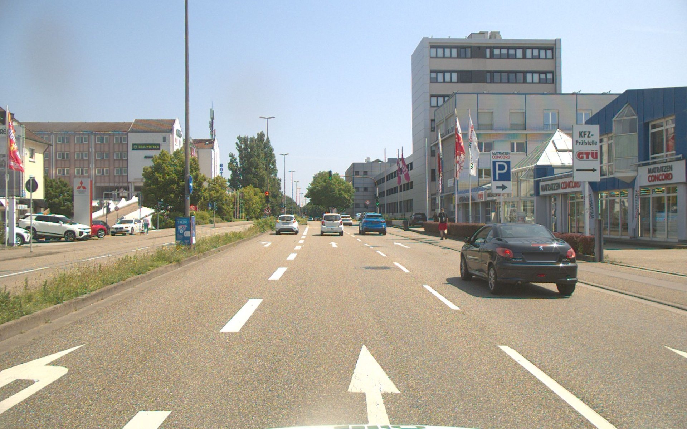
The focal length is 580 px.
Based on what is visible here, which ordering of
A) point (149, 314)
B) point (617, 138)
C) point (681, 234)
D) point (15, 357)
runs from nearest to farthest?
1. point (15, 357)
2. point (149, 314)
3. point (681, 234)
4. point (617, 138)

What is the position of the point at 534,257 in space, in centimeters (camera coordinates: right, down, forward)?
(340, 81, 1058)

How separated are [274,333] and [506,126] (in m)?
60.1

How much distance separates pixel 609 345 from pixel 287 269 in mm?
10177

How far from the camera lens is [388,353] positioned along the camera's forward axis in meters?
6.50

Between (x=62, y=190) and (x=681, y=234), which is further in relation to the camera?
(x=62, y=190)

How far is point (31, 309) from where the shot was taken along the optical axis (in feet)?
26.0

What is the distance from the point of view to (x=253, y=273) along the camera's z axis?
14907 mm

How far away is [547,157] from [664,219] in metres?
14.3

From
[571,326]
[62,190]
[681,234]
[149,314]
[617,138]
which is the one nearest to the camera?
[571,326]

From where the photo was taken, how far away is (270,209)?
180ft

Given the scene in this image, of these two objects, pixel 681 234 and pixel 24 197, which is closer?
pixel 681 234

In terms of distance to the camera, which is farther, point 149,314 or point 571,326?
point 149,314

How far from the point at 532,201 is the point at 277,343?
38.0 meters

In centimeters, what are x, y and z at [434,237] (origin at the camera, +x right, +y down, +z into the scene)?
(540, 160, 3630)

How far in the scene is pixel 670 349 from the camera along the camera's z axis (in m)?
6.79

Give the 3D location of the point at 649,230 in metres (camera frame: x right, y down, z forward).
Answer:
(15.01, 0.91, 28.90)

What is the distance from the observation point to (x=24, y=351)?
20.8ft

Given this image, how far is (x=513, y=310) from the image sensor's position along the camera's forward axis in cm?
968

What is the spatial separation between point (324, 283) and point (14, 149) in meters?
24.4

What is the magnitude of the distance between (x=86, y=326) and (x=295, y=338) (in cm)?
295

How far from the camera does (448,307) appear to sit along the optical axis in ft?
31.7

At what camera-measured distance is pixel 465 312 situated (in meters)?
9.27
